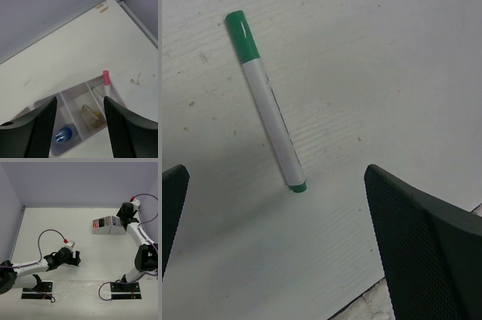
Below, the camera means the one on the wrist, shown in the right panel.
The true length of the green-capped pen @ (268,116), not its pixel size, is 0.12 m.
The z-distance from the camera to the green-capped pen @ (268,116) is 0.19 m.
